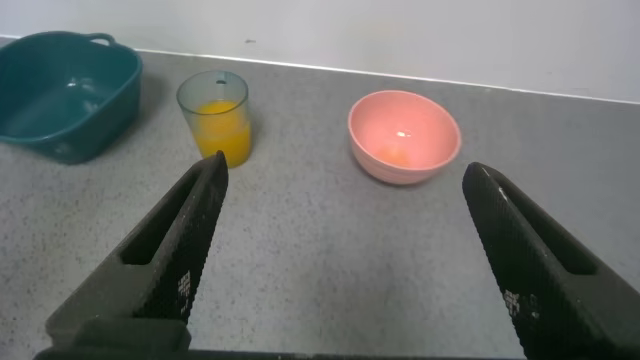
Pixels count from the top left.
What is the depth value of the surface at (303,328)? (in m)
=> 0.34
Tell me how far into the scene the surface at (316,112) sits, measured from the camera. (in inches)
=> 21
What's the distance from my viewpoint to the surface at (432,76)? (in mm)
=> 603
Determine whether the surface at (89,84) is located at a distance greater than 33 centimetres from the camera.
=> Yes
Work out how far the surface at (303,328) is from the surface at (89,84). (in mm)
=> 512
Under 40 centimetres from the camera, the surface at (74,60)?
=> No
